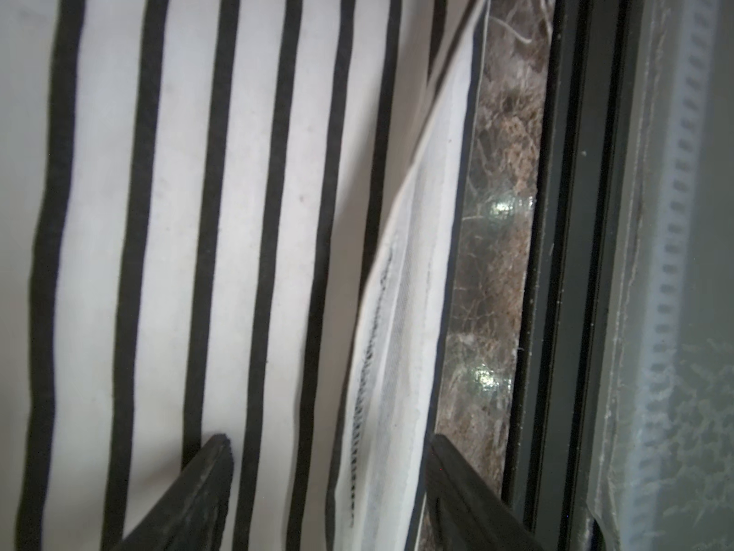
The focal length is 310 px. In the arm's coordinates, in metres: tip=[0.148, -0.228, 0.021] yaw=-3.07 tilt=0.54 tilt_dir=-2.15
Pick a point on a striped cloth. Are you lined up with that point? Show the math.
Striped cloth: at (172, 173)
Spot straight below the gripper: (315, 425)
Gap right in the picture ≈ -0.044 m
Gap up in the picture ≈ 0.078 m
Picture right, in the arm's axes = (cos(yaw), sin(yaw)) = (cos(-3.07), sin(-3.07)) = (-0.997, -0.072)
Picture up, in the arm's axes = (-sin(yaw), cos(yaw)) = (0.072, -0.997)
Move = gap right * picture right + gap up * picture up = -0.044 * (-0.997, -0.072) + 0.078 * (0.072, -0.997) = (0.049, -0.075) m
New position = tip + move = (0.148, -0.228) + (0.049, -0.075) = (0.197, -0.303) m
Distance to move = sqrt(0.049^2 + (-0.075)^2) = 0.090 m
Lined up (within 0.02 m)? 0.090 >= 0.02, so no
